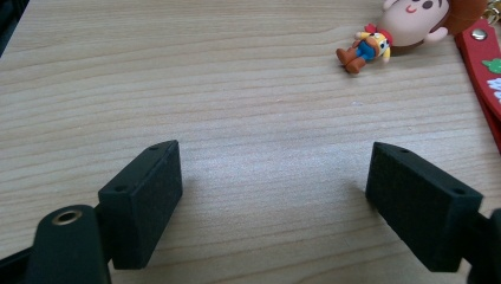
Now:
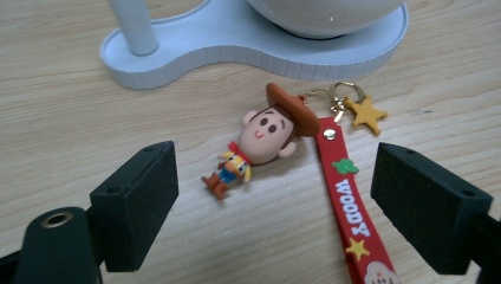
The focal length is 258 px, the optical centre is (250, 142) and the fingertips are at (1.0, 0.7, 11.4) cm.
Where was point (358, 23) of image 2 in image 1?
out of view
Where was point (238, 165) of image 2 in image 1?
[380, 40]
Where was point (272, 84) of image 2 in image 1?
out of view
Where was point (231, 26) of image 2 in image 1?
out of view
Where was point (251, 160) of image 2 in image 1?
[393, 39]
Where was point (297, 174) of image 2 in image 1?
[435, 69]
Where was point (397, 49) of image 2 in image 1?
out of view
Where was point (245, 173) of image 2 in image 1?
[384, 52]
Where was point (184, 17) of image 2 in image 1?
out of view
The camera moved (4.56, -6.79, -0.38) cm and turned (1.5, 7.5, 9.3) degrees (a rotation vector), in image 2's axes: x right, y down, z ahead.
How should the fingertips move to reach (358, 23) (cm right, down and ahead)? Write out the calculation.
Match in image 1: out of view, so can't triangulate
Depth by eye ≈ 15.8 cm
Right of the camera = (x − centre x) × depth / focal length = (358 − 250) × 15.8 / 258 = 6.6 cm
Down from the camera = (y − centre y) × depth / focal length = (23 − 142) × 15.8 / 258 = -7.3 cm
From the fingertips = (right, down, depth) − fingertips = (6.6, -7.3, 15.8) − (1.0, 0.7, 11.4) = (5.6, -8.0, 4.4) cm
Would closing now pinch that exact spot? no
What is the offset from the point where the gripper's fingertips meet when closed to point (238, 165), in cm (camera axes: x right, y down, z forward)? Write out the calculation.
Match in image 1: (380, 40)
Lens distortion: small
With the camera's turn undone = (380, 40) rotated by (-1.5, -7.5, -9.3) degrees = (323, 37)
Parallax in y = 37 − 165 = -128 px
Pixels from centre = 37 − 142 = -105 px
Depth = (focal length × move down − pixels from centre × move ahead) / parallax = (258 × (-6.79) − (-105) × (-0.38)) / (-128) = (-1751.82 − 39.9) / (-128) = -1791.72 / (-128) = 14.0 cm
Right of the camera = (x − centre x) × depth / focal length = (238 − 250) × 14.0 / 258 = -0.7 cm
Down from the camera = (y − centre y) × depth / focal length = (165 − 142) × 14.0 / 258 = 1.2 cm
From the fingertips = (right, down, depth) − fingertips = (-0.7, 1.2, 14.0) − (1.0, 0.7, 11.4) = (-1.7, 0.5, 2.6) cm
Would closing now pinch that exact spot? no
